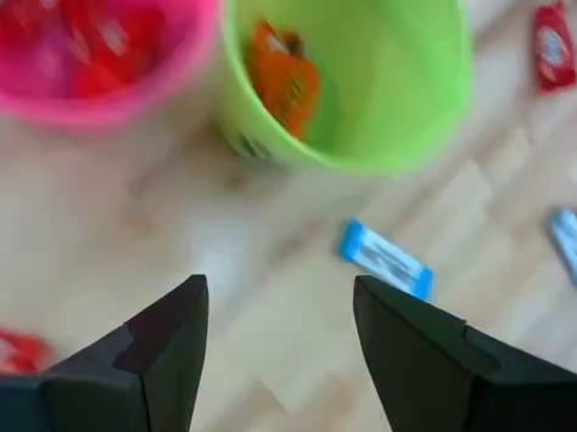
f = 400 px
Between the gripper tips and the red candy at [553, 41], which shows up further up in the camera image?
the red candy at [553, 41]

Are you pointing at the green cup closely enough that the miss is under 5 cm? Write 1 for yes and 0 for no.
0

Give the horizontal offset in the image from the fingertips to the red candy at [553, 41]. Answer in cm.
29.1 cm to the right

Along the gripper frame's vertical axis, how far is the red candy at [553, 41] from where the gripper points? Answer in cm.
9.2 cm up

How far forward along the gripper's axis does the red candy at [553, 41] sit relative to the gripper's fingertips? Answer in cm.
32.8 cm

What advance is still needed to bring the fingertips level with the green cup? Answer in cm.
20.3 cm

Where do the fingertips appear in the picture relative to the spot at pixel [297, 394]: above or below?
above

